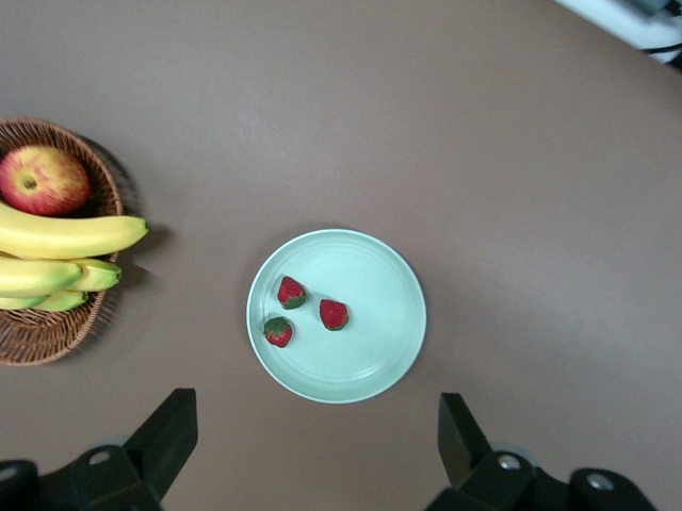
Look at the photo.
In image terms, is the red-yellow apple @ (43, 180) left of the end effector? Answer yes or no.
Yes.
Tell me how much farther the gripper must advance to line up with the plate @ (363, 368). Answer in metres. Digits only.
0.309
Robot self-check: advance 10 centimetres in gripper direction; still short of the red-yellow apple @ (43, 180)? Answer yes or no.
Yes.
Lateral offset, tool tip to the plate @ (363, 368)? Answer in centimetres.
right by 3.2
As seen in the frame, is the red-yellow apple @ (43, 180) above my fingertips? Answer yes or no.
Yes.
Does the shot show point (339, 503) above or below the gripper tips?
Below.
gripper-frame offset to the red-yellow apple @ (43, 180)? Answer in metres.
left by 0.285, up by 0.119, forward by 0.247
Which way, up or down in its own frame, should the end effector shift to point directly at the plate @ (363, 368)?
down
